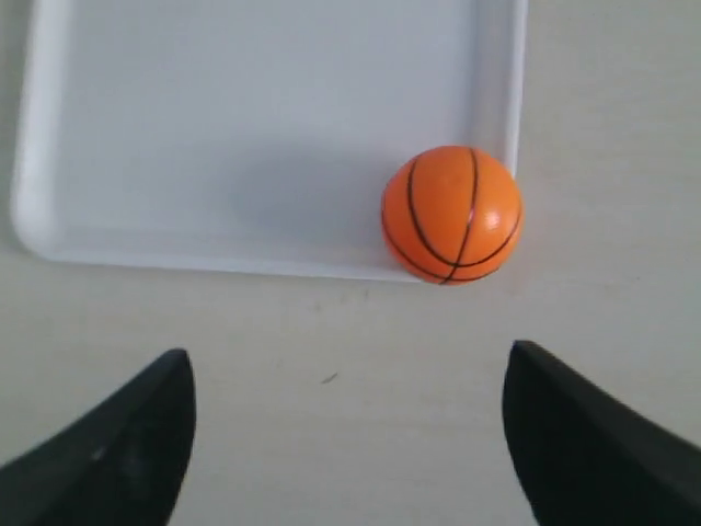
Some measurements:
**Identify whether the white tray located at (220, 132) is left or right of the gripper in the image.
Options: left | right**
left

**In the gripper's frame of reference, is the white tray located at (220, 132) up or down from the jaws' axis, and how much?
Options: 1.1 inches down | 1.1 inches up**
1.1 inches up

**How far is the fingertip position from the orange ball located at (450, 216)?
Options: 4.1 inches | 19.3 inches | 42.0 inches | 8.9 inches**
4.1 inches

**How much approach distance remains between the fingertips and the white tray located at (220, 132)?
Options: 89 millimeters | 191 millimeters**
191 millimeters

